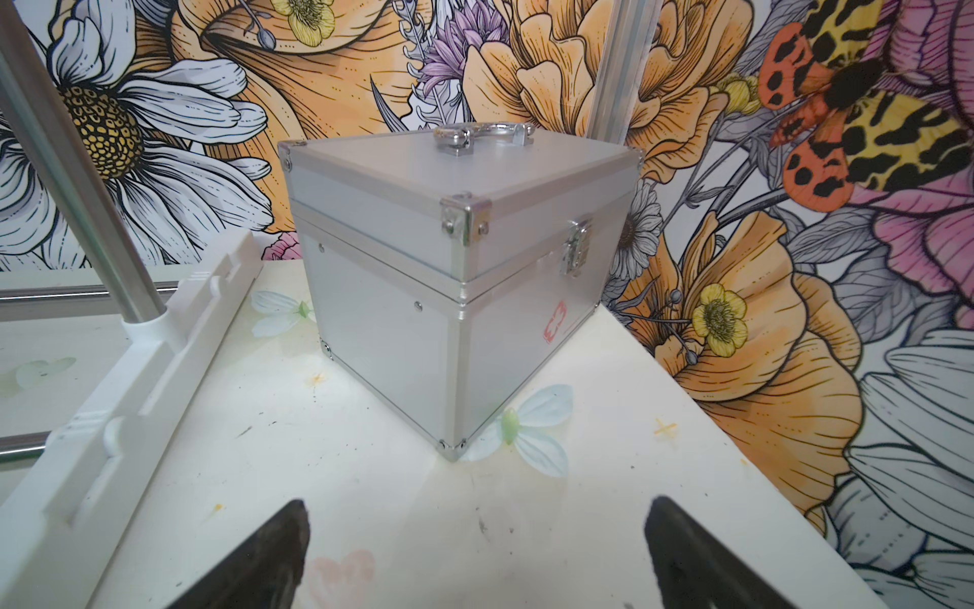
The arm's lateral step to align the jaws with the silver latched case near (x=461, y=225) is 0.009 meters left.
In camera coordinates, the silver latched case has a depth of 0.148 meters.
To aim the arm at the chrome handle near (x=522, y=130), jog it 0.033 meters right and 0.092 meters up.
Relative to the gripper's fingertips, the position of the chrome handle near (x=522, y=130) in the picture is higher.
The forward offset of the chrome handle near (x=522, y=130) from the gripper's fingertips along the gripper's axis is 0.244 meters.
